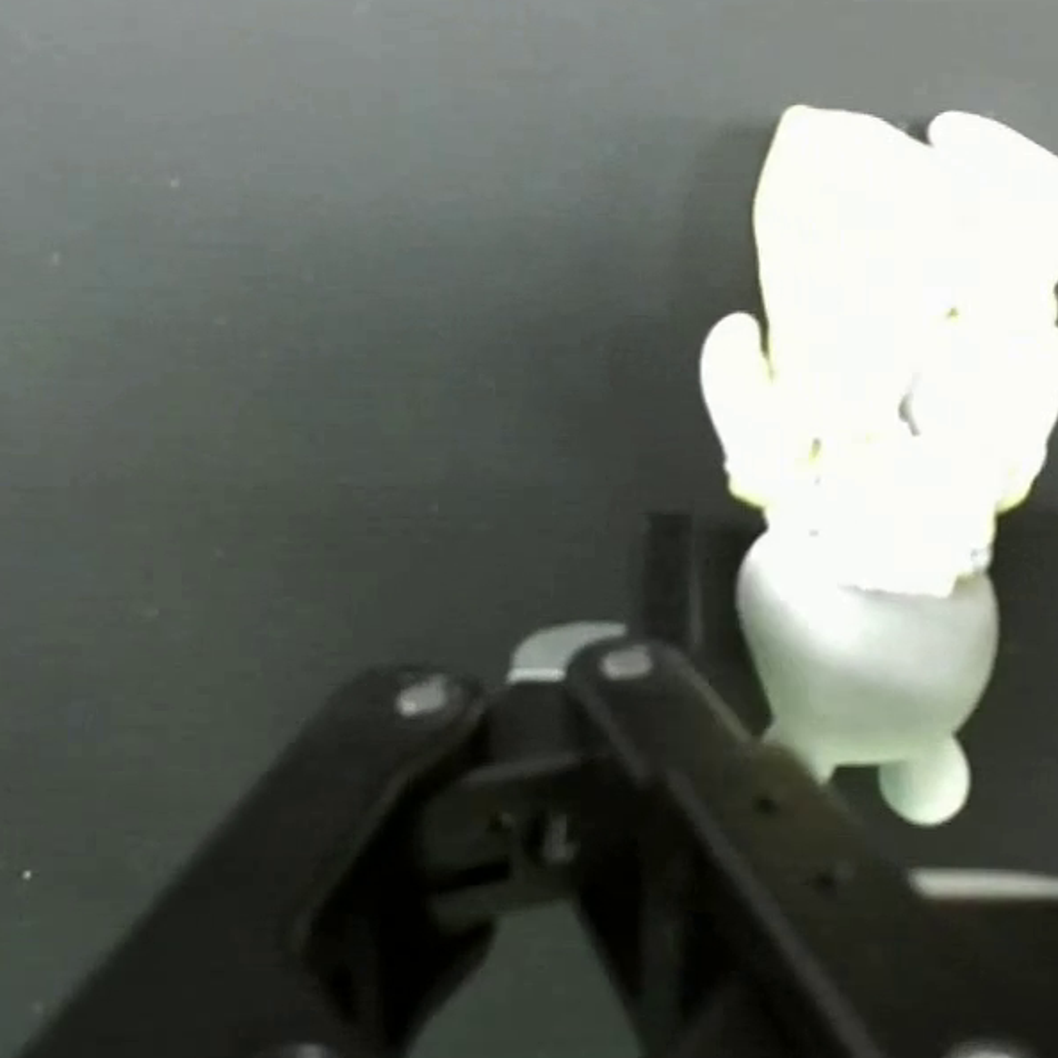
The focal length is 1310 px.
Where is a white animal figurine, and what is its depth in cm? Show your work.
Pixel: (884, 405)
Edge pixels: (709, 410), (1029, 490)
Apparent size = sqrt((1029 - 709)^2 + (490 - 410)^2) = 330 px
Actual size: about 4.3 cm
Depth = focal length * actual size / apparent size = 1310 * 4.3 / 330 = 17.1 cm
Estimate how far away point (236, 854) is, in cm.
9.6
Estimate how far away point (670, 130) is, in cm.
17.1
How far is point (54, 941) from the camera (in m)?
0.213
